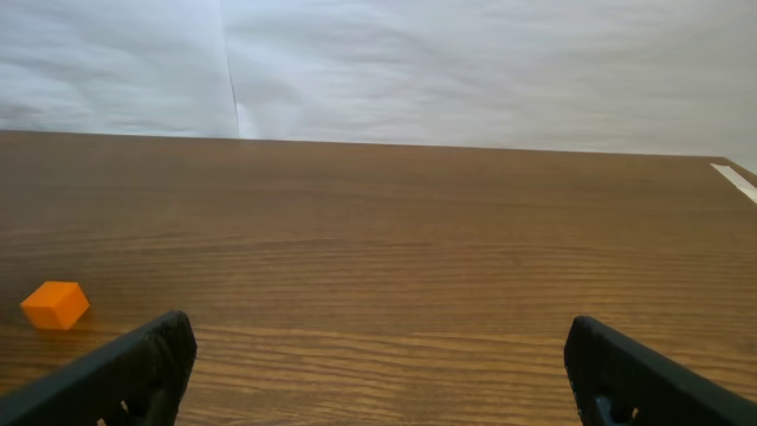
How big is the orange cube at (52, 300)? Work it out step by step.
Actual size ≈ 4.1 cm
Opposite edges: (39, 286), (74, 325)
Size in pixels = √((74 − 39)² + (325 − 286)²) = 52 px
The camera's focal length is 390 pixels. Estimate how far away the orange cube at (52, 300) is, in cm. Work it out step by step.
Depth = focal length × actual size ÷ size in pixels = 390 × 4.1 ÷ 52 = 30.7 cm
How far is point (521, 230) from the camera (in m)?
0.44
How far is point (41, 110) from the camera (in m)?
0.62
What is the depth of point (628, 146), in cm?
62.8
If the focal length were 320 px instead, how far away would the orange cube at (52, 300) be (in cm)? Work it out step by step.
Depth = focal length × actual size ÷ size in pixels = 320 × 4.1 ÷ 52 = 25.2 cm
